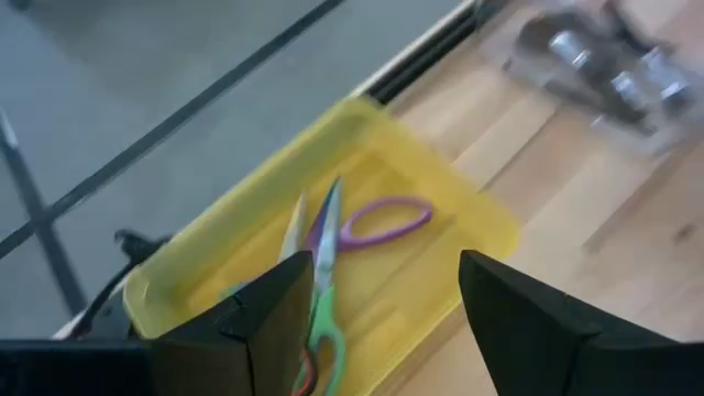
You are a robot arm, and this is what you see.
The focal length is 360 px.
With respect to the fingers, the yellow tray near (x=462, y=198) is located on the right.
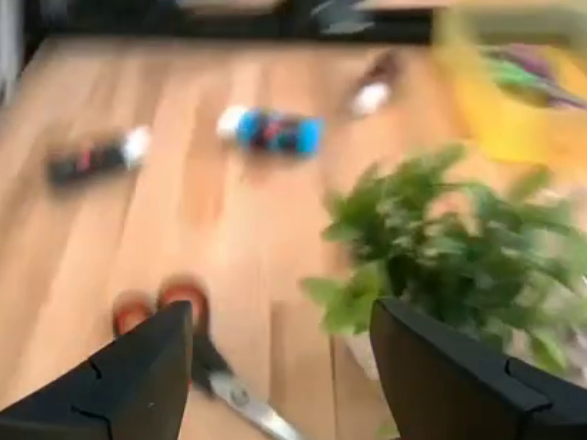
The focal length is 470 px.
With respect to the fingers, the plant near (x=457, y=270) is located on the right.
